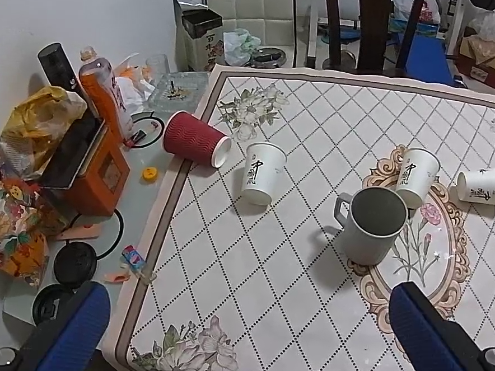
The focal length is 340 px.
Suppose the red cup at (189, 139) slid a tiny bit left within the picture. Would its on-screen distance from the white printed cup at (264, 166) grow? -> Yes
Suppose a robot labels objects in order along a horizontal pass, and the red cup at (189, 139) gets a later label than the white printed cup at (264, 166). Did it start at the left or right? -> Right
